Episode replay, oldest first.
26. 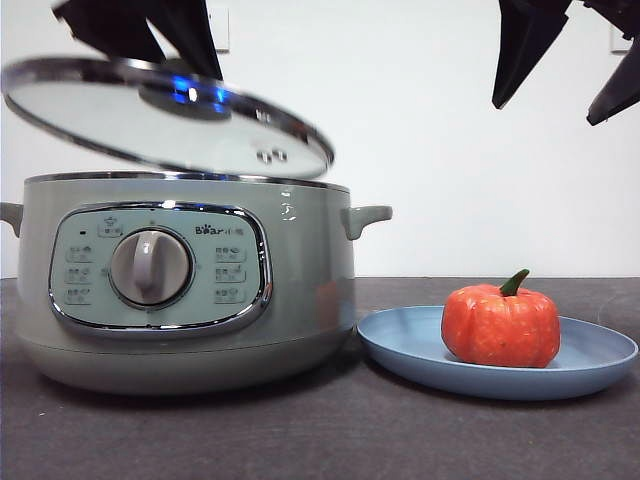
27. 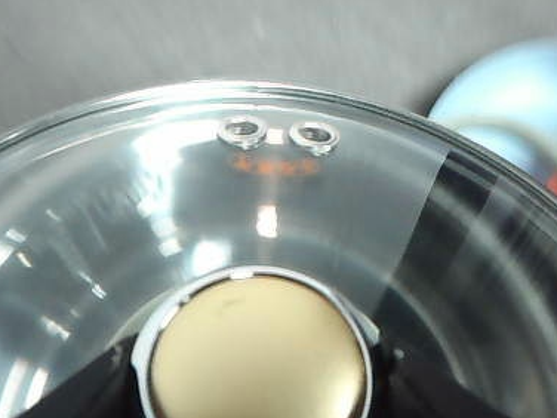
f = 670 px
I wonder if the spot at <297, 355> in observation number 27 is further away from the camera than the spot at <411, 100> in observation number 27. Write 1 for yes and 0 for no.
0
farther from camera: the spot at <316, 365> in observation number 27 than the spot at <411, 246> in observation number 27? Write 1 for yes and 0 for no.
0
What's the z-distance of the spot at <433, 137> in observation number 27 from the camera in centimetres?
approximately 18.0 cm
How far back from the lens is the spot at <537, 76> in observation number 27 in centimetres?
approximately 42.2 cm
